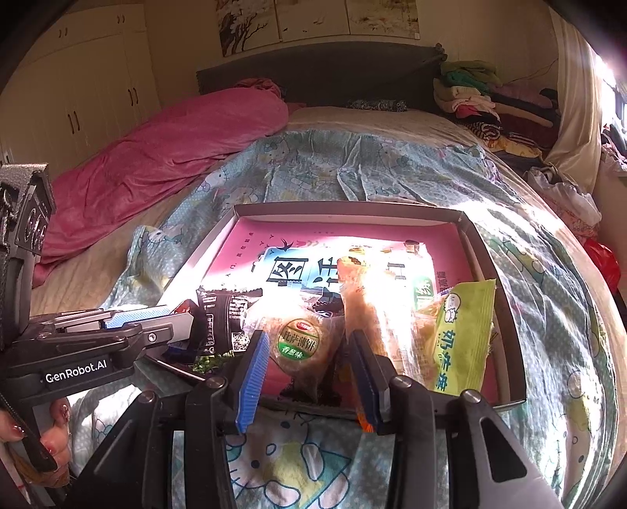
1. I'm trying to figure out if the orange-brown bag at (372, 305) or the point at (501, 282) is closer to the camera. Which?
the orange-brown bag at (372, 305)
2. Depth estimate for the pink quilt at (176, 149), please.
52.3cm
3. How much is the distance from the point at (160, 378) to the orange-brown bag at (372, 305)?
17.5cm
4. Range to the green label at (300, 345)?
13.7cm
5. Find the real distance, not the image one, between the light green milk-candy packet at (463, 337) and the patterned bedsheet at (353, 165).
44.5cm
